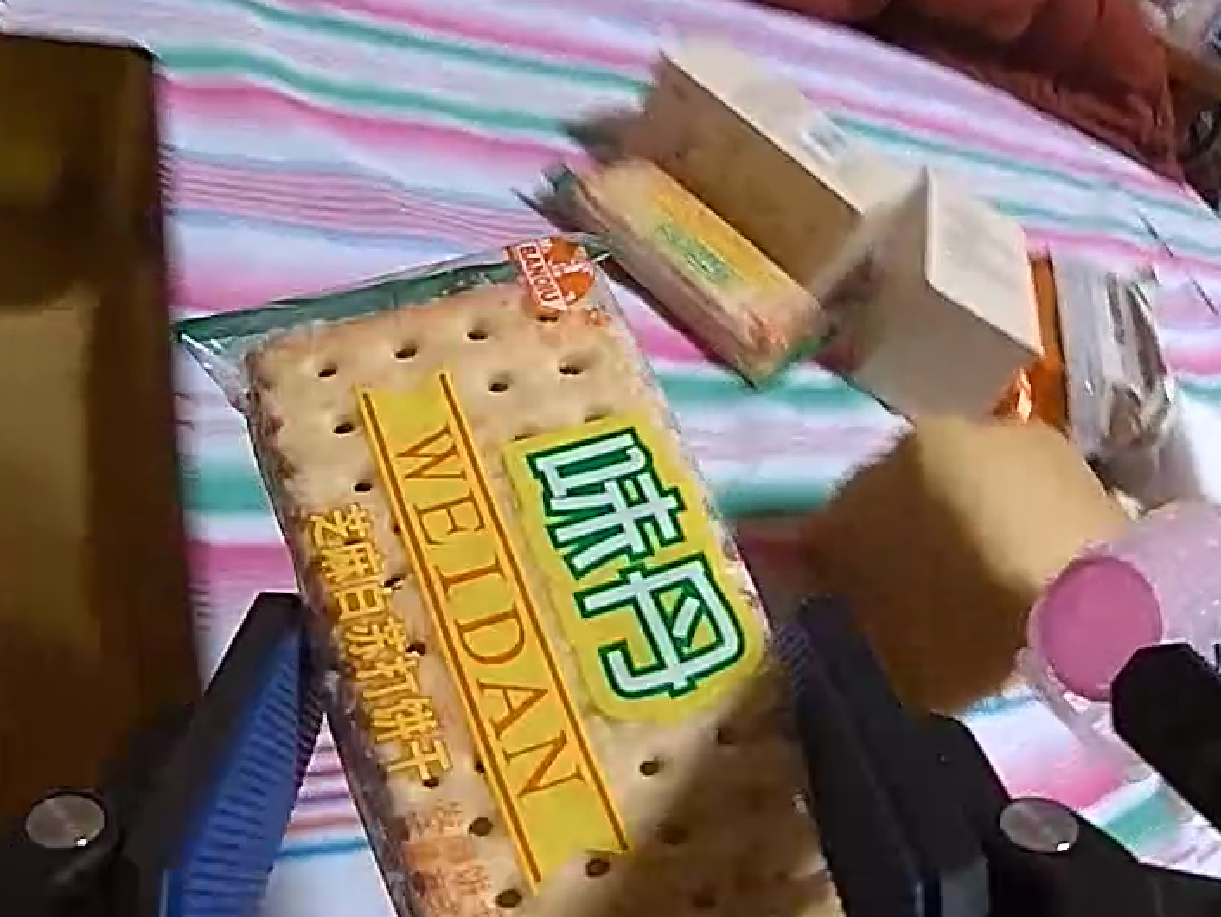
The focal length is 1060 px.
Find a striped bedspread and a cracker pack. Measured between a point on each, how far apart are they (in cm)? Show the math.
Striped bedspread: at (383, 64), depth: about 38.7 cm
Cracker pack: at (536, 611), depth: about 10.9 cm
Difference across the image: about 14.3 cm
Depth difference = 38.7 - 10.9 = 27.8 cm
Straight-line distance = sqrt(difference across the image^2 + depth difference^2) = sqrt(14.3^2 + 27.8^2) = 31.3 cm
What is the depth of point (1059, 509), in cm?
24.8
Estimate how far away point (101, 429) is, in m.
0.228
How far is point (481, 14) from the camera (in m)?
0.449
